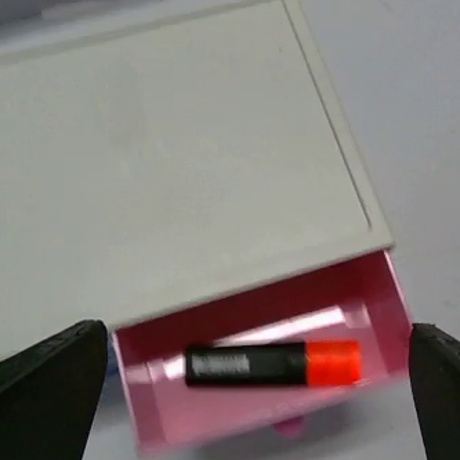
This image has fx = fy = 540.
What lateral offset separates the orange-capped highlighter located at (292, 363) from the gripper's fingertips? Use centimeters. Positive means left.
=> -1.5
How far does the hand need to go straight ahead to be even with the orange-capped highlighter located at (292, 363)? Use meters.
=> 0.081
